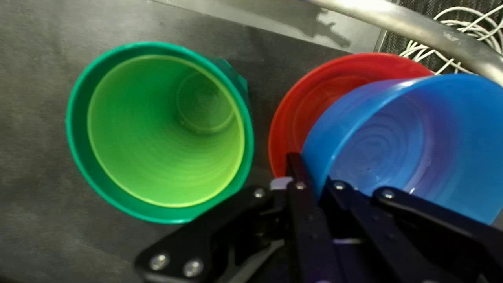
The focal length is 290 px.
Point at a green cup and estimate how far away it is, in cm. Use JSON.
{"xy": [159, 131], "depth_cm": 19.3}
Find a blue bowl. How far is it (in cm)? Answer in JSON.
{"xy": [407, 136], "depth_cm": 19.8}
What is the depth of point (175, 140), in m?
0.202
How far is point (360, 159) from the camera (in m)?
0.205
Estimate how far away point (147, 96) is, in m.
0.177
